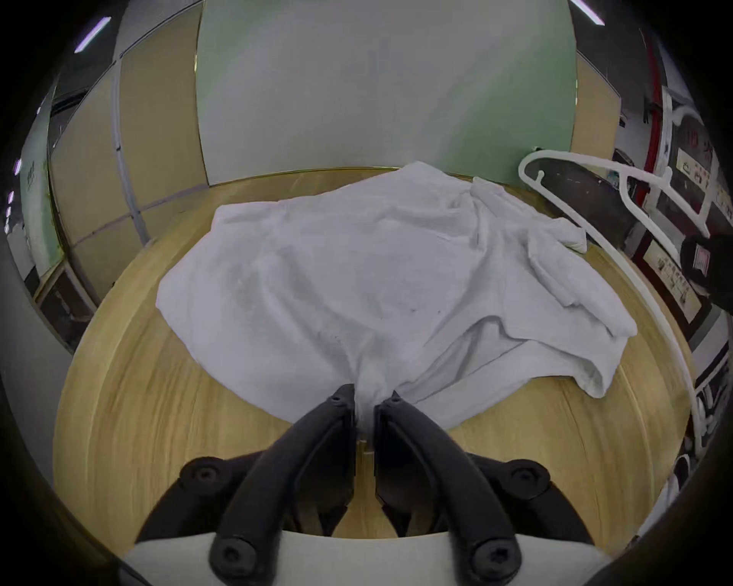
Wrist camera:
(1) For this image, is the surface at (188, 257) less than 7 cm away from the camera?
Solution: no
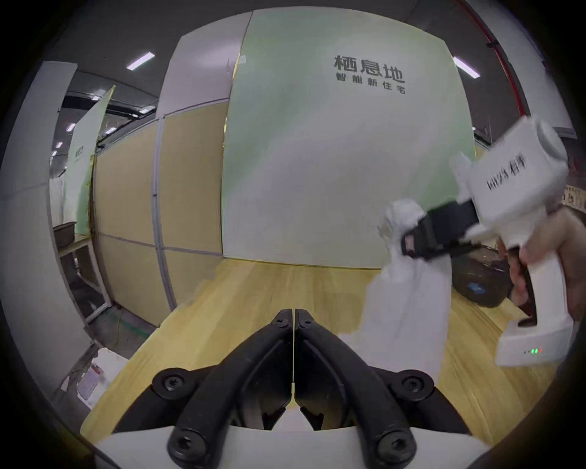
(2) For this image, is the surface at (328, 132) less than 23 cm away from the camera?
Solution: no
